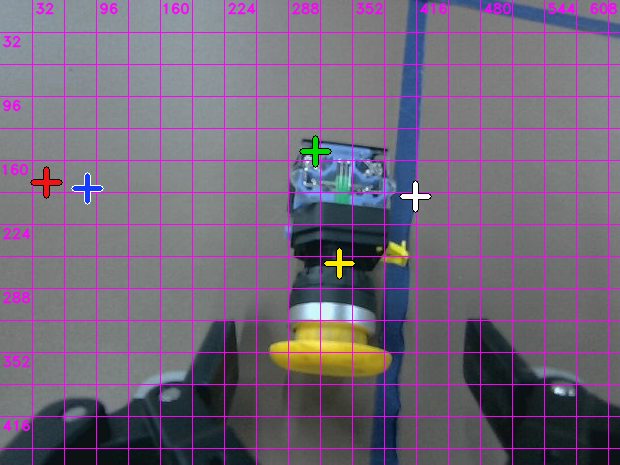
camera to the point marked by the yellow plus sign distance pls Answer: The camera is 14.8 cm from the point marked by the yellow plus sign.
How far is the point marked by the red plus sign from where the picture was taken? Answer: Approximately 17.6 cm.
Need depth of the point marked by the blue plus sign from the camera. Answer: Estimated at 17.7 cm.
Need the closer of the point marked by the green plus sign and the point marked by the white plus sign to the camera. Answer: Should be the point marked by the green plus sign.
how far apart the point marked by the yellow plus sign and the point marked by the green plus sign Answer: It's about 4.3 cm.
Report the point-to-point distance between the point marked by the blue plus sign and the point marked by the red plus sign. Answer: I get 1.6 cm.
